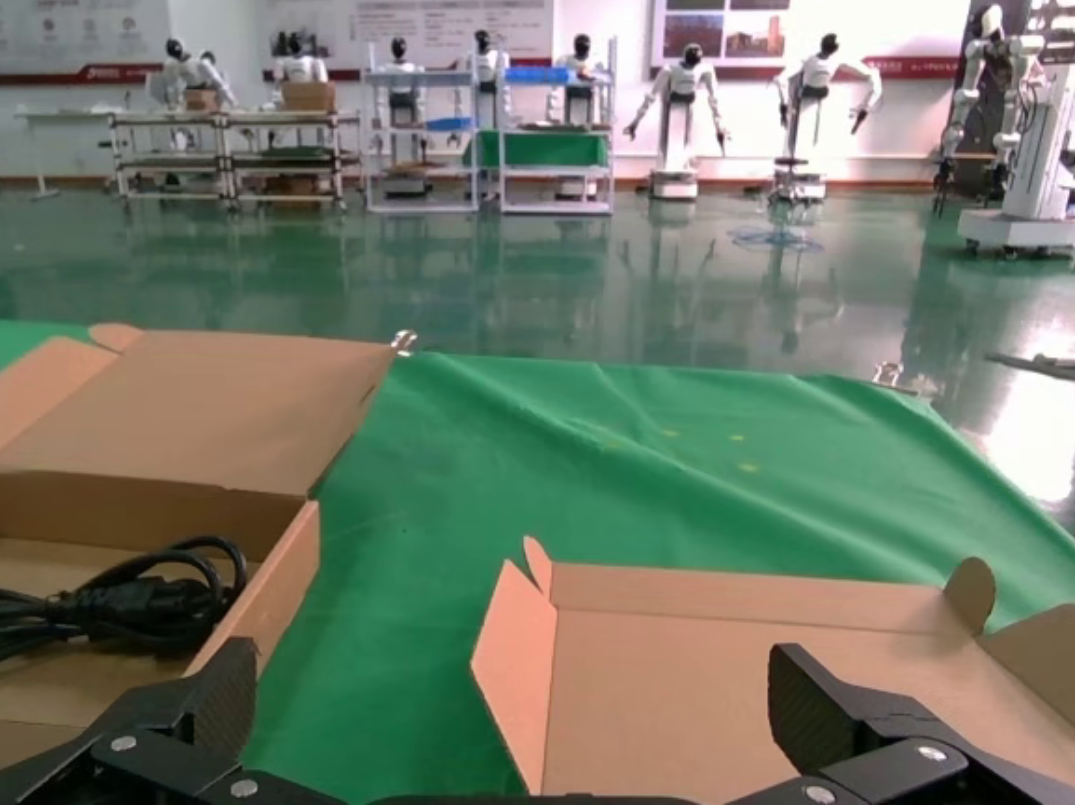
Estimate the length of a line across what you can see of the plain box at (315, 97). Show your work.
Actual size ≈ 38.7 cm
Edge pixels: (282, 97), (334, 97)
Size in the image = 334 − 282 = 52 px
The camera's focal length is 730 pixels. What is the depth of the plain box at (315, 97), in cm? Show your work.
Depth = focal length × actual size / size in the image = 730 × 38.7 / 52 = 543.3 cm
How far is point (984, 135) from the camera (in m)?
4.93
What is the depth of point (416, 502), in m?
0.55
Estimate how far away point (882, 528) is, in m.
0.52
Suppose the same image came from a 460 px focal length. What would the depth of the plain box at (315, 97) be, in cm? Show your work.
Depth = focal length × actual size / size in the image = 460 × 38.7 / 52 = 342.3 cm
